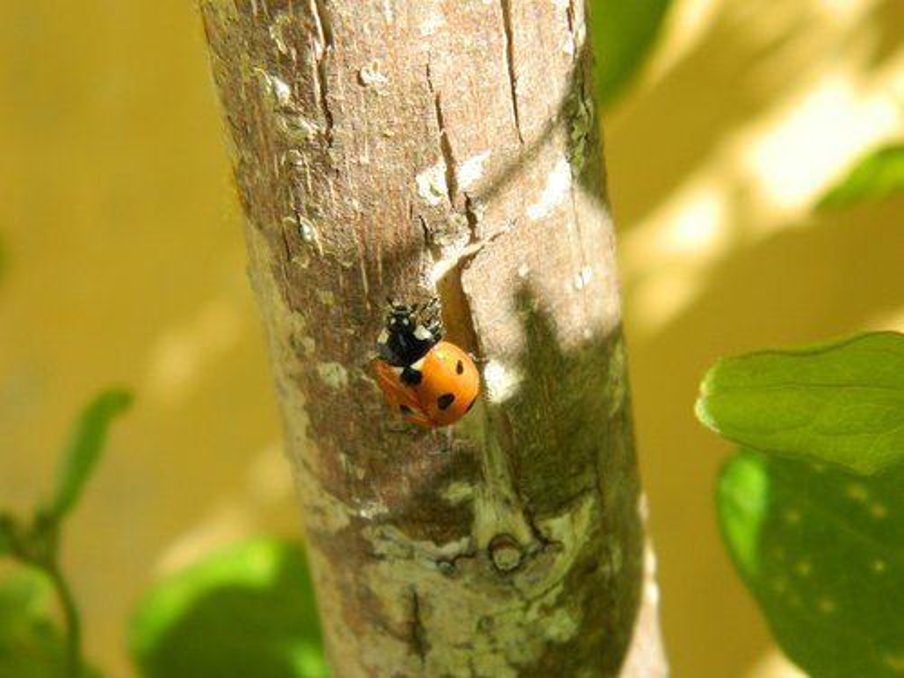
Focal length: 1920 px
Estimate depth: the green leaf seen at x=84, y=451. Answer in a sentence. The estimated depth of the green leaf seen at x=84, y=451 from the camera is 13.8 cm.
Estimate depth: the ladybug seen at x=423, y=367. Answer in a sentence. The estimated depth of the ladybug seen at x=423, y=367 from the camera is 9.4 cm.
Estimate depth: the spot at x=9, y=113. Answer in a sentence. The estimated depth of the spot at x=9, y=113 from the camera is 17.6 cm.
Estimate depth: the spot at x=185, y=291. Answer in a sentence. The estimated depth of the spot at x=185, y=291 from the camera is 18.2 cm.
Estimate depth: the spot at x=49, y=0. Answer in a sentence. The estimated depth of the spot at x=49, y=0 from the camera is 16.7 cm.
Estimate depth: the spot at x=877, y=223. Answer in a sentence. The estimated depth of the spot at x=877, y=223 from the camera is 15.3 cm.
